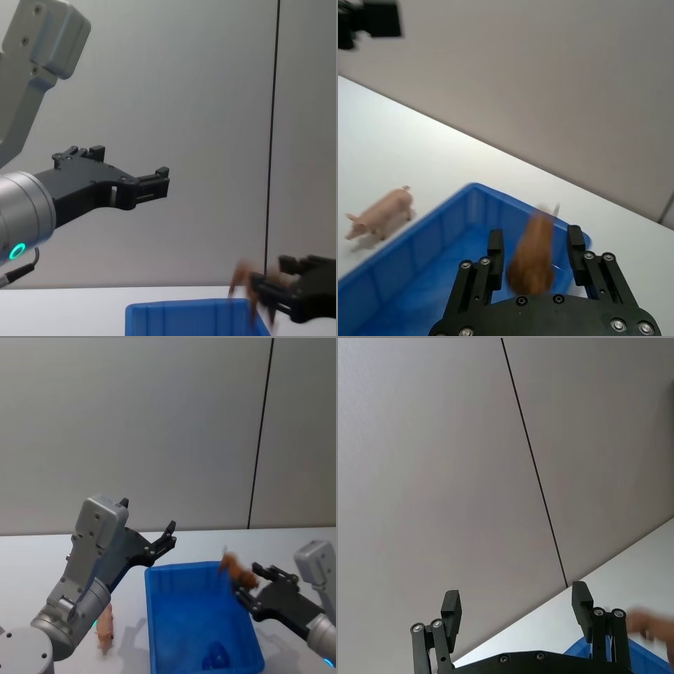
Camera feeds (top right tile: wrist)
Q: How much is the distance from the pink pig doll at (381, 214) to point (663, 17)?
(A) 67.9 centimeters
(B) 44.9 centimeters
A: (B)
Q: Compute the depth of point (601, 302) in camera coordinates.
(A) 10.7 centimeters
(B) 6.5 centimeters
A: (A)
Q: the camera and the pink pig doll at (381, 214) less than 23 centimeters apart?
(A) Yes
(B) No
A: (B)
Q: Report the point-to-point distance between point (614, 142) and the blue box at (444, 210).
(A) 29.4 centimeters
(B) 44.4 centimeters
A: (A)
